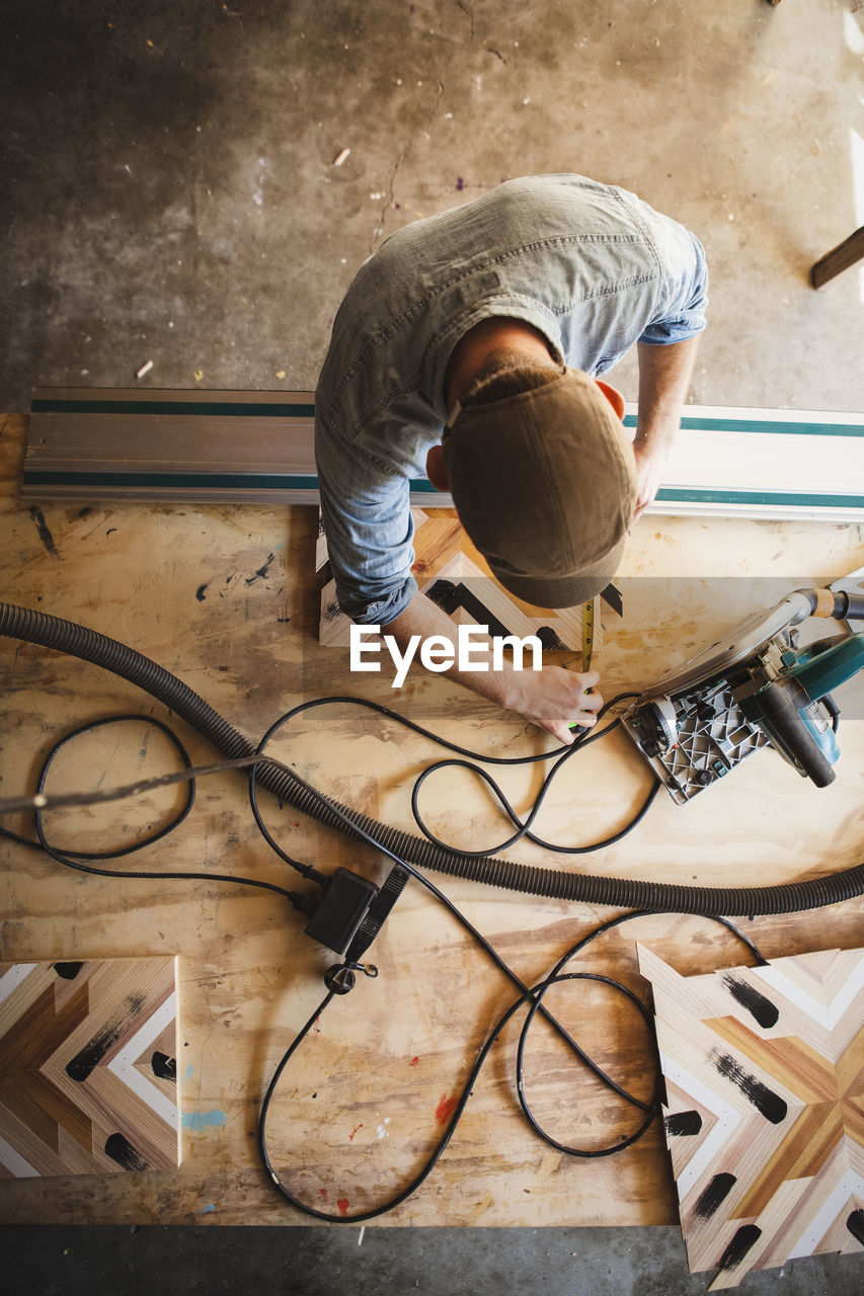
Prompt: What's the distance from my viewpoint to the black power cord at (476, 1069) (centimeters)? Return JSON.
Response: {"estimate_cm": 143.6}

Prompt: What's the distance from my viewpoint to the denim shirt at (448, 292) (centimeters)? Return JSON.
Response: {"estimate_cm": 95.2}

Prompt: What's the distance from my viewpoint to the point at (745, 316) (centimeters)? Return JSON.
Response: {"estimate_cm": 202.0}

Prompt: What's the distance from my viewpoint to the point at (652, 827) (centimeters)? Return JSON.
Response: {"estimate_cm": 154.0}

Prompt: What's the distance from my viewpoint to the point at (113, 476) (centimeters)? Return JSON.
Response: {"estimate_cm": 158.2}

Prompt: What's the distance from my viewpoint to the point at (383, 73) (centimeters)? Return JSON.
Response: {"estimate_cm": 201.9}

